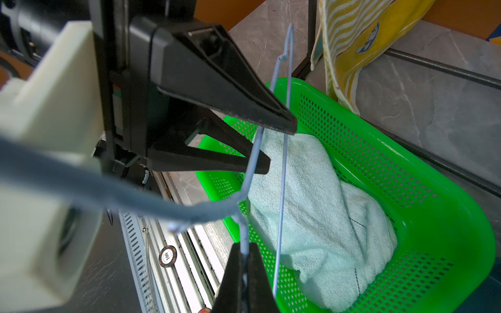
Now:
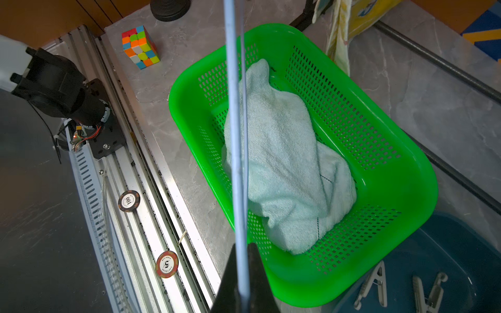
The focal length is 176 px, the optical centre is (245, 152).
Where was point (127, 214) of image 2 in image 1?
[166, 269]
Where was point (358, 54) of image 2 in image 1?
[371, 83]
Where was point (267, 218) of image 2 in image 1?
[298, 272]
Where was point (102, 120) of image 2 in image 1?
[143, 182]
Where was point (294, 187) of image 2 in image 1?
[322, 237]
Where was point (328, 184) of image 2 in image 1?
[360, 229]
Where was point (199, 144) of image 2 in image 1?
hidden
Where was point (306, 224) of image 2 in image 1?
[343, 275]
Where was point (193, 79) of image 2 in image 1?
[213, 141]
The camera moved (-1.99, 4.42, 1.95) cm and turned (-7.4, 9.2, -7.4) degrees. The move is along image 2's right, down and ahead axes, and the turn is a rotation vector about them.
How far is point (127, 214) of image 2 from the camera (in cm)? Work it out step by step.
Same point in image 1: (166, 269)
Lens distortion: small, but non-square pixels can throw off triangulation
Estimated depth: about 34.8 cm
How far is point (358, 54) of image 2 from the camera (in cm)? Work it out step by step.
Same point in image 1: (371, 83)
Lens distortion: small, but non-square pixels can throw off triangulation
Estimated depth: about 40.8 cm
